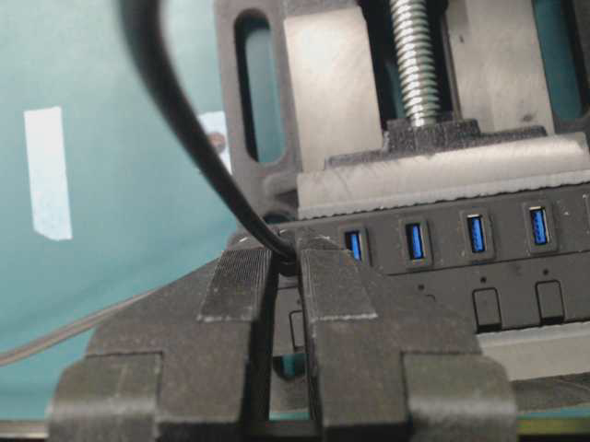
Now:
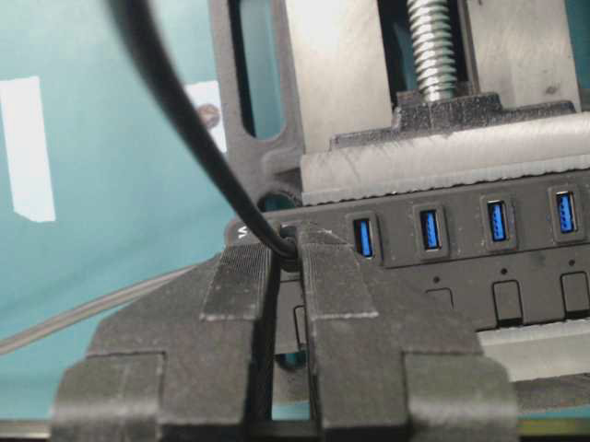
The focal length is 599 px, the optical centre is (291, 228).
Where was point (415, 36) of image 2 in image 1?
[401, 69]
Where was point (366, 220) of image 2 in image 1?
[356, 232]
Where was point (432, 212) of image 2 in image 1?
[417, 225]
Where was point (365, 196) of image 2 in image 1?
[355, 211]
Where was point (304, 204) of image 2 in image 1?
[300, 219]
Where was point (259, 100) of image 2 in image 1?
[262, 129]
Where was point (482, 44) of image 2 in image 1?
[464, 77]
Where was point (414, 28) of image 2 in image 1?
[401, 62]
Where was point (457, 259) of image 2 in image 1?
[440, 268]
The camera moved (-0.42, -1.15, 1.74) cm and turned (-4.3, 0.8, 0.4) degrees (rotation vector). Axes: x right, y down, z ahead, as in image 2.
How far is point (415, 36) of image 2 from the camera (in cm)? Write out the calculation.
In image 1: (401, 69)
Lens distortion: small
With the camera's turn undone = (401, 69) rotated by (4.3, -0.8, -0.4) degrees = (394, 20)
Parallax in x = 394 − 415 = -21 px
Pixels from centre = 394 − 291 = 103 px
Depth = (focal length × move right − pixels from centre × move ahead) / parallax = (599 × (-0.42) − 103 × 1.74) / (-21) = (-251.58 − 179.22) / (-21) = -430.8 / (-21) = 20.5 cm
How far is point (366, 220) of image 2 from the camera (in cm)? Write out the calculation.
In image 1: (356, 232)
Lens distortion: small
With the camera's turn undone = (356, 232) rotated by (4.3, -0.8, -0.4) degrees = (348, 187)
Parallax in y = 187 − 220 = -33 px
Pixels from centre = 187 − 228 = -41 px
Depth = (focal length × move down − pixels from centre × move ahead) / parallax = (599 × (-1.15) − (-41) × 1.74) / (-33) = (-688.85 − (-71.34)) / (-33) = -617.51 / (-33) = 18.7 cm
